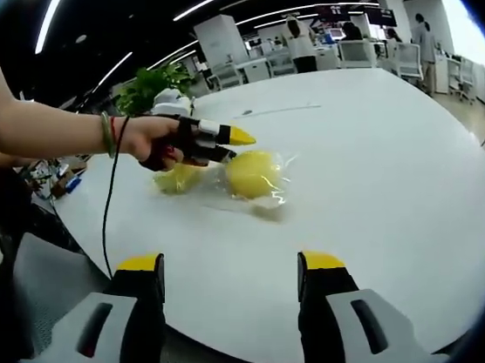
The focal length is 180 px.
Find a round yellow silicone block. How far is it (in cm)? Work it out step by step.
Pixel: (253, 175)
Edge pixels: (228, 180), (279, 168)
Size in pixels = sqrt((279 - 228)^2 + (180 - 168)^2) = 52 px
True size ≈ 7.9 cm
Distance = focal length * true size / size in pixels = 180 * 7.9 / 52 = 27.3 cm
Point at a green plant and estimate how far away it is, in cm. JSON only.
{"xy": [139, 92], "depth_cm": 69.2}
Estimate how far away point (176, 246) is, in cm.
25.1
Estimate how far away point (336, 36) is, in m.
2.070
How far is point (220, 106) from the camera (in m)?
0.819
